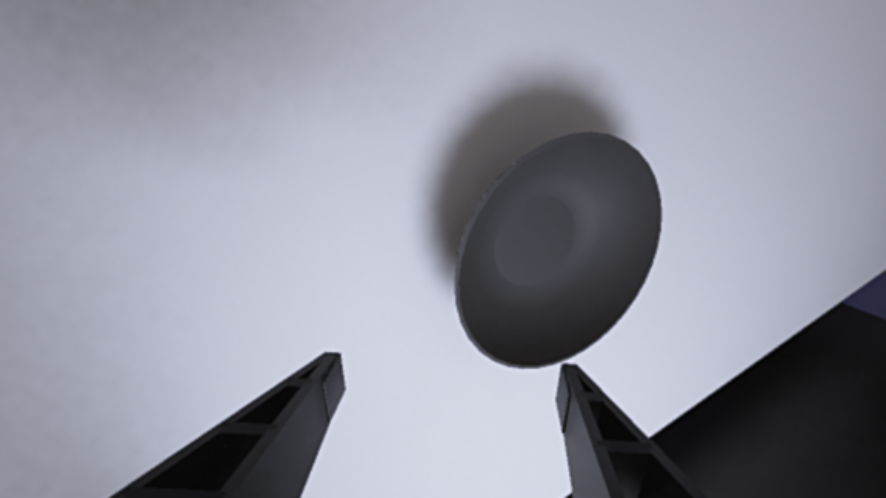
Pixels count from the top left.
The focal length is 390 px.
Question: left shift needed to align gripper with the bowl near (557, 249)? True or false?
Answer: False.

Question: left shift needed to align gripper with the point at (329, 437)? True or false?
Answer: True.

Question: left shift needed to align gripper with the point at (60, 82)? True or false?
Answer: True.

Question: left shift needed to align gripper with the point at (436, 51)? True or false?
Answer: True.

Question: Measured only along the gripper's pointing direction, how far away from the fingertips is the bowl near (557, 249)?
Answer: 0.202m.

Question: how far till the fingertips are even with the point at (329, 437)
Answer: 0.108m.

